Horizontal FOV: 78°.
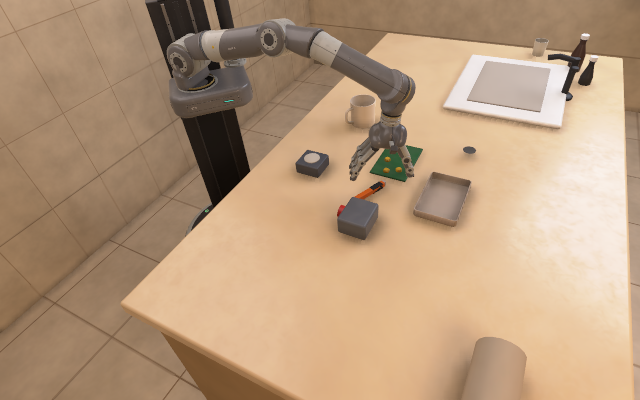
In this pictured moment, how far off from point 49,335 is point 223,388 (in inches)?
50.19

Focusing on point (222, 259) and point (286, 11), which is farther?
point (286, 11)

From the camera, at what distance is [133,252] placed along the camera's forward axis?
2.341 metres

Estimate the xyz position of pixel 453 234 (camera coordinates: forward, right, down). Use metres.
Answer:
(1.143, 0.385, 0.100)

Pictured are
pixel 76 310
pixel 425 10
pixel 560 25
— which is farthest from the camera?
pixel 425 10

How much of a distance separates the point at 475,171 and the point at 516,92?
54.9 centimetres

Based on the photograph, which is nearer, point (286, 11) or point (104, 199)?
point (104, 199)

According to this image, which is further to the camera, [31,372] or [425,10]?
[425,10]

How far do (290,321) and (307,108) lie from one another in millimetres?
2682

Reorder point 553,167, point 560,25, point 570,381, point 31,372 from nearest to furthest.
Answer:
point 570,381 → point 553,167 → point 31,372 → point 560,25

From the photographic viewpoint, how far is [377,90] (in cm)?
107.6

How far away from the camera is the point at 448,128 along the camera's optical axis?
1.541m

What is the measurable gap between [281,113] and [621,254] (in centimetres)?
275.3

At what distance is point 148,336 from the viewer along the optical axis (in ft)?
6.319

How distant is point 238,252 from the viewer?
115.5 cm

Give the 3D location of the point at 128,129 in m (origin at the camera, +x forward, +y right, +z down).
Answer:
(2.346, -1.134, -0.418)

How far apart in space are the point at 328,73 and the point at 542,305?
333.2 cm

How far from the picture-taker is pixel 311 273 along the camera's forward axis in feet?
3.542

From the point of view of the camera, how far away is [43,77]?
186.2 cm

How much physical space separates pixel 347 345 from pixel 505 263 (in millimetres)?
482

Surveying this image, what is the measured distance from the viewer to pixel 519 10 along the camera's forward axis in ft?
9.667

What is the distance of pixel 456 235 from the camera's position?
44.86 inches

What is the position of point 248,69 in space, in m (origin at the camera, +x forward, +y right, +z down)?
(3.182, -0.575, -1.049)
